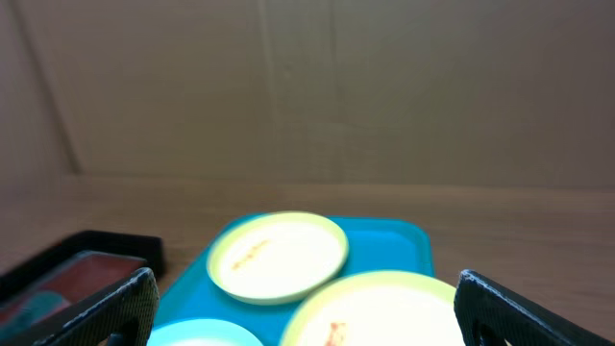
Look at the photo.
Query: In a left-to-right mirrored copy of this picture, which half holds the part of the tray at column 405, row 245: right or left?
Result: left
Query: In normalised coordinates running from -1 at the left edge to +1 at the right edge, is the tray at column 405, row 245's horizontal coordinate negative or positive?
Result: positive
